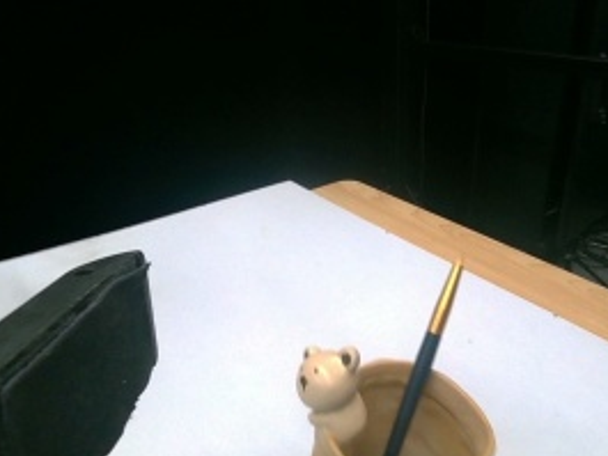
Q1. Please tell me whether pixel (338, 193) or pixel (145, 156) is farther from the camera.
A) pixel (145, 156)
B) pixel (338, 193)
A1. A)

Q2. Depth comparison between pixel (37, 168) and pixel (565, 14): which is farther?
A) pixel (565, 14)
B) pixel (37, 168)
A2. A)

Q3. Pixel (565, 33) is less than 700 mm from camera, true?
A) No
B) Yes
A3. A)

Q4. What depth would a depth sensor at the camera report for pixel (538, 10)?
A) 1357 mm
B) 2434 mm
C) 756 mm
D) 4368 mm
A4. A)

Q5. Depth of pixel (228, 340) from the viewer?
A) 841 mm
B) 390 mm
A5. B)

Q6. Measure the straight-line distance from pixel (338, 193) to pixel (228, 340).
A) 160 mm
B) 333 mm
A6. B)

